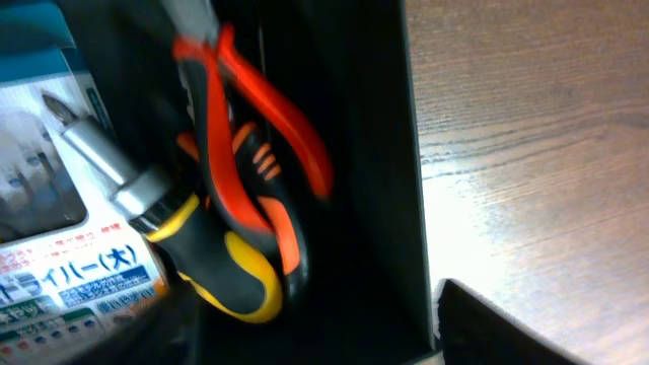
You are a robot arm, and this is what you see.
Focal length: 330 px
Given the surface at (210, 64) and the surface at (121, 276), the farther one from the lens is the surface at (121, 276).
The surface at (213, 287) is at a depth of 130 mm.
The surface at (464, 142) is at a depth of 199 mm.
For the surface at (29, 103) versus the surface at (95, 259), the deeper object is the surface at (95, 259).
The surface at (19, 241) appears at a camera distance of 122 mm.
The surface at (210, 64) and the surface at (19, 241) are 99 mm apart.
